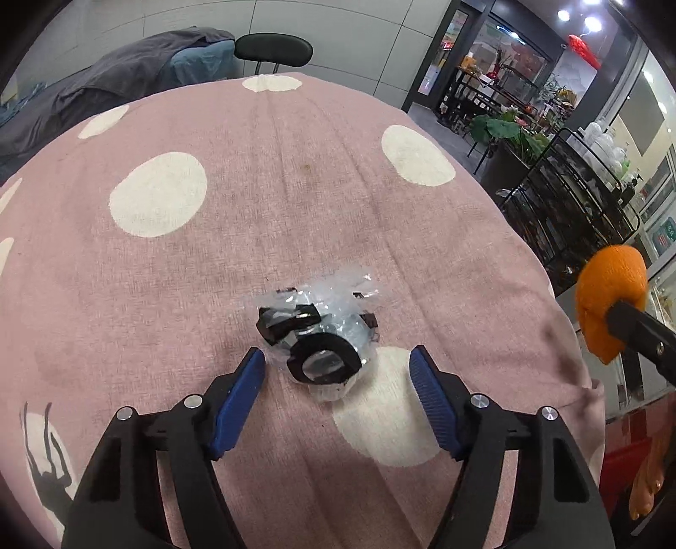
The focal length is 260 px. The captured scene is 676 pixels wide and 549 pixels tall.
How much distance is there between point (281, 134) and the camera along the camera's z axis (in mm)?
168

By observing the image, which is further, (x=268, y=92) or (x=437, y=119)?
(x=437, y=119)

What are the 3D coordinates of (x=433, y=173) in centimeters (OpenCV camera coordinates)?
(7.2, -8.4, 17.8)

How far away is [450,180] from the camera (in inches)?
7.06

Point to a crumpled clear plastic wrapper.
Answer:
(321,334)

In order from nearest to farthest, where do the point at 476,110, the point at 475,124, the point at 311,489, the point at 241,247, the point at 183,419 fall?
the point at 183,419 → the point at 311,489 → the point at 241,247 → the point at 475,124 → the point at 476,110

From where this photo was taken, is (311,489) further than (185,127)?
No

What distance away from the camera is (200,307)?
0.12m

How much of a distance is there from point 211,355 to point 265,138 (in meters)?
0.15

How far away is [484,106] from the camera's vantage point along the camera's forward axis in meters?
2.71

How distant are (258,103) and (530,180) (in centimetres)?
130.0

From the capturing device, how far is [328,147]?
17.0cm

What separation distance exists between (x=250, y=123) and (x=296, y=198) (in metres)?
0.08

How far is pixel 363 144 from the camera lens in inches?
7.00

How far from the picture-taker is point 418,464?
100 millimetres

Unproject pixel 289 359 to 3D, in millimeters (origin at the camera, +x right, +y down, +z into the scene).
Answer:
(-21, 32, 105)

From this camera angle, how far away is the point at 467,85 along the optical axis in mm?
2635

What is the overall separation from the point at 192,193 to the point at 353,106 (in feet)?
0.55
